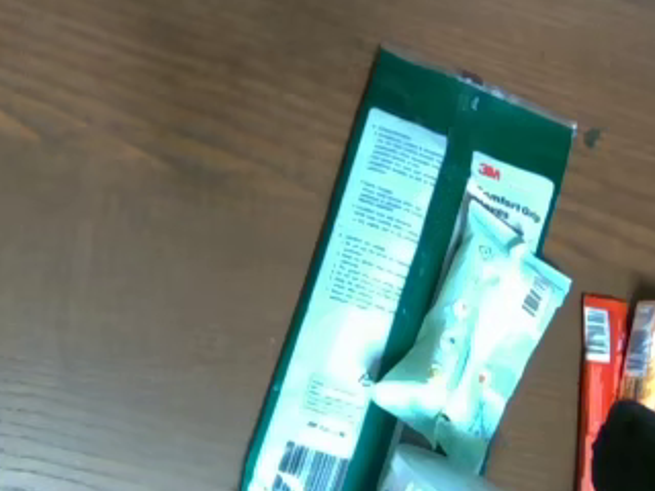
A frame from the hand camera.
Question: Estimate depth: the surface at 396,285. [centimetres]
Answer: 38.8 cm

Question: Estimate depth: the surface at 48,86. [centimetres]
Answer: 35.5 cm

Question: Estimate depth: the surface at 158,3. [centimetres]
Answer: 37.6 cm

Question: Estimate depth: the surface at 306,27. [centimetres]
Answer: 40.1 cm

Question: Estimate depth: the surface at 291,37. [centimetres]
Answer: 39.8 cm

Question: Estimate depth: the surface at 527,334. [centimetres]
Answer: 39.6 cm

